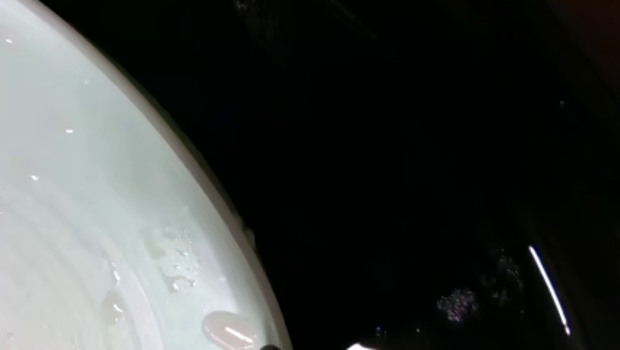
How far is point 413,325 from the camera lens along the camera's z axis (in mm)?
96

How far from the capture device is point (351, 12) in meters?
0.082

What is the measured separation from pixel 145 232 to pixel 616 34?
3.57 inches

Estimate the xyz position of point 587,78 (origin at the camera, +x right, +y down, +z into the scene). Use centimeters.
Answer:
(4.5, -1.5, 8.0)

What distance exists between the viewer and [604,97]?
0.081 metres

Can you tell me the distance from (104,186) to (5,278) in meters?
0.038

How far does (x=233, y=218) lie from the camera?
0.094 metres

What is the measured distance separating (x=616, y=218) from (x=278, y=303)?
0.212ft

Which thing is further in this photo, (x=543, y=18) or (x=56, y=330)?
(x=56, y=330)

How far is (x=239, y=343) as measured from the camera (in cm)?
10.1

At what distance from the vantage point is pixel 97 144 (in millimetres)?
92

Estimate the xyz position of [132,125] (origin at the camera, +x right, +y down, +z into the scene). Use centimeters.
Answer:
(-3.4, -0.9, 9.0)

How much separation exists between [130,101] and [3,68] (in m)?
0.027

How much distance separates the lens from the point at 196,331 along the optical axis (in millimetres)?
101

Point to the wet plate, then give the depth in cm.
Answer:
[8,239], 10.1 cm

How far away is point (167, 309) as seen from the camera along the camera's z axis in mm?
101
